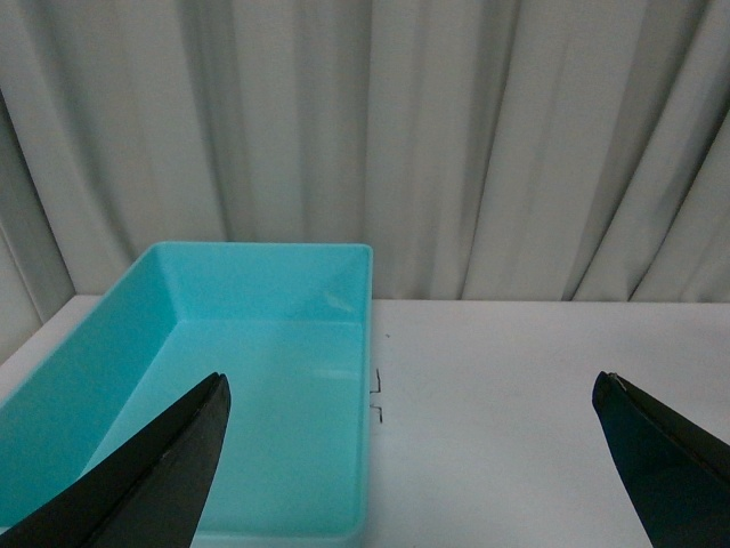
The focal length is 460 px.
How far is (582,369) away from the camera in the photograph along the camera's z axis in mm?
491

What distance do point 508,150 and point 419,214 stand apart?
119 millimetres

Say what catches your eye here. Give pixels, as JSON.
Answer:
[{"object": "teal open bin", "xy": [274, 285]}]

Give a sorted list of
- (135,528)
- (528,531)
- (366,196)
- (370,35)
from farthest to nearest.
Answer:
1. (366,196)
2. (370,35)
3. (528,531)
4. (135,528)

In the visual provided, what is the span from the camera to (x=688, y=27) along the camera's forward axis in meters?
0.42

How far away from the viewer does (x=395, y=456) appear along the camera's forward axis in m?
0.39

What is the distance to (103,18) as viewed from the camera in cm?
42.1

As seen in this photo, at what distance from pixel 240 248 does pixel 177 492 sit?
0.43m

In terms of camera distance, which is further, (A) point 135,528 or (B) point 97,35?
(B) point 97,35

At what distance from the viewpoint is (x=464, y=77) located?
0.44 m

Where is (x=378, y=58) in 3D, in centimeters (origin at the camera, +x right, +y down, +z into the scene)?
(1.3, -20.8, 42.6)

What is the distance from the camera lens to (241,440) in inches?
15.62

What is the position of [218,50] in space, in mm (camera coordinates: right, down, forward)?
(-143, -224, 441)

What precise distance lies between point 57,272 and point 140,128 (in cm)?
23.0

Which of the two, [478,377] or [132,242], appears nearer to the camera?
[478,377]

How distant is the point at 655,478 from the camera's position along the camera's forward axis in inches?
3.25

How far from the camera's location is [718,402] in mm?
454

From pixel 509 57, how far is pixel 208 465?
46.0 cm
